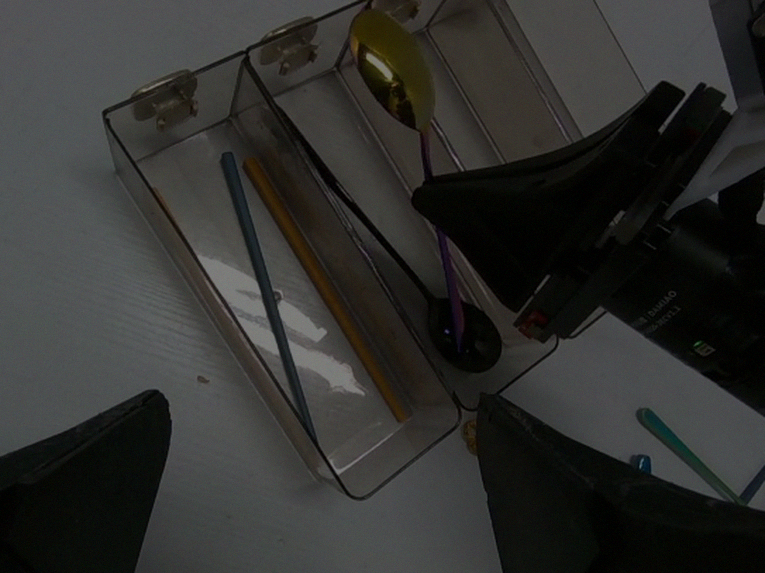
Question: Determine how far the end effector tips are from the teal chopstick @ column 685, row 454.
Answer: It's 38.1 centimeters.

